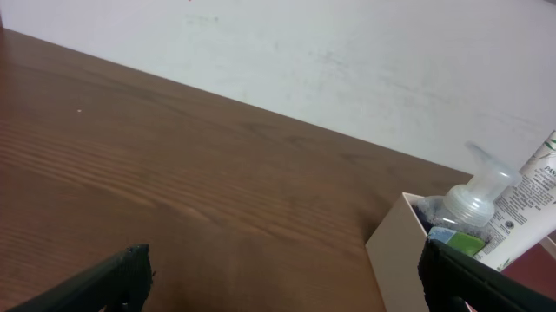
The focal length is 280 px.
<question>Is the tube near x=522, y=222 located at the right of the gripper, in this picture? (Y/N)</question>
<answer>Y</answer>
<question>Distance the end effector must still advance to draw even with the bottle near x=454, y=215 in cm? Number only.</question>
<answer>14.6</answer>
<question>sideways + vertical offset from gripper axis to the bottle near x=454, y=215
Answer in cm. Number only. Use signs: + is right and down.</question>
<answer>(16.8, 9.7)</answer>
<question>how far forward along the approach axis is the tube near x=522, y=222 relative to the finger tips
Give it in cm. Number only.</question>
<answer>14.7</answer>
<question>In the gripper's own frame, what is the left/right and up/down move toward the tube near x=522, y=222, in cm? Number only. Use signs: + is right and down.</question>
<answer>(23.8, 10.6)</answer>
